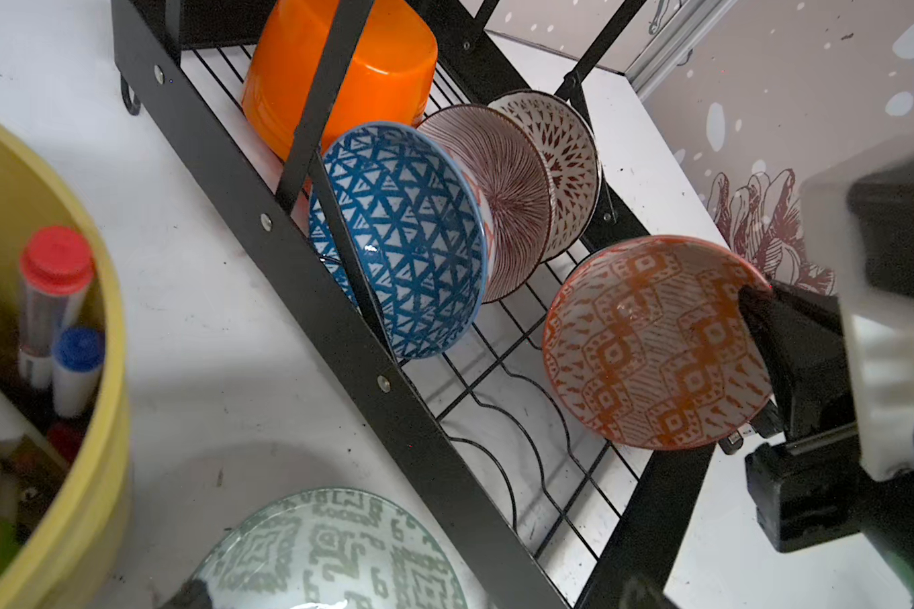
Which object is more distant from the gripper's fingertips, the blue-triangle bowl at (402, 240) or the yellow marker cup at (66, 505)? the blue-triangle bowl
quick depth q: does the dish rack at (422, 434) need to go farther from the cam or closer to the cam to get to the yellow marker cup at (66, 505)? closer
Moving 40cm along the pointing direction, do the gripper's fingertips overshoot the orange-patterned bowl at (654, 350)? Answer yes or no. yes
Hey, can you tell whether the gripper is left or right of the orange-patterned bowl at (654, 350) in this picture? left
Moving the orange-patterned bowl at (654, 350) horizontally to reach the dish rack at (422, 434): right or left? left
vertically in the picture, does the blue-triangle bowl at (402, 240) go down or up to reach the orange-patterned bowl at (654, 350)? down
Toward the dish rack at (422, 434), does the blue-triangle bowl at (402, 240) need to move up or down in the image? down
